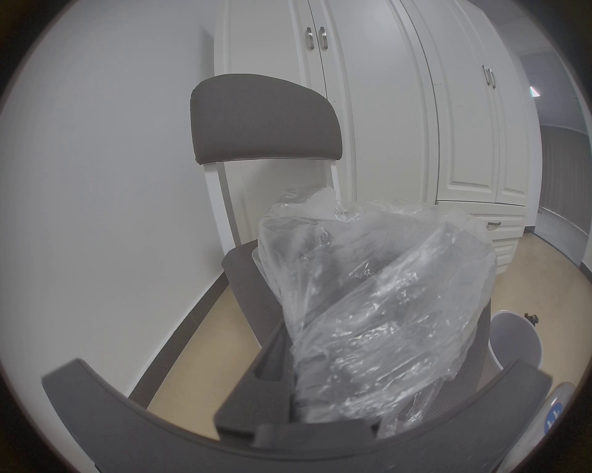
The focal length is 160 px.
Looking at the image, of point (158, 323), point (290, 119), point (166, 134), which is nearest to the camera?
point (290, 119)

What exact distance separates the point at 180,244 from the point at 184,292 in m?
0.203

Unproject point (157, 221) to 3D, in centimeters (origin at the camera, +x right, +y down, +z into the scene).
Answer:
(-50.4, -5.8, 47.0)

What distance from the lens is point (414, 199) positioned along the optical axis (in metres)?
0.493

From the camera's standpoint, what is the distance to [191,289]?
615 mm

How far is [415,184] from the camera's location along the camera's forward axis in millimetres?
473

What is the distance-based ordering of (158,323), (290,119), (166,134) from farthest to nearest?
(166,134)
(158,323)
(290,119)

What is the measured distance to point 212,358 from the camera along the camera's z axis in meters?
0.459

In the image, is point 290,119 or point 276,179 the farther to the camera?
point 276,179

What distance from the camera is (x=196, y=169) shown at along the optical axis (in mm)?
662

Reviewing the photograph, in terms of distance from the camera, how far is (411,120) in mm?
387

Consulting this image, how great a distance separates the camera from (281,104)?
29.3 cm

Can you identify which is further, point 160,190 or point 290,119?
point 160,190

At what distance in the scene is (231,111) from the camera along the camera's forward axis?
0.237 metres

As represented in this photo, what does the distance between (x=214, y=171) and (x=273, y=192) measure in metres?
0.305

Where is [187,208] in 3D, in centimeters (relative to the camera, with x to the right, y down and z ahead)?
(-48.2, -12.7, 62.3)

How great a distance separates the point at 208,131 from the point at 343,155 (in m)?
0.408

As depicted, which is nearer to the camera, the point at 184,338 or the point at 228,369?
the point at 228,369

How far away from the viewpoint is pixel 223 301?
75.2 cm

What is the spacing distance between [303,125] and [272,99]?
9.5cm

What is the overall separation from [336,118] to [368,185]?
240mm

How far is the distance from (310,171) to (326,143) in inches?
5.32

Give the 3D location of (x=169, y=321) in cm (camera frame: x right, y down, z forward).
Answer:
(-48.1, 32.4, 46.6)
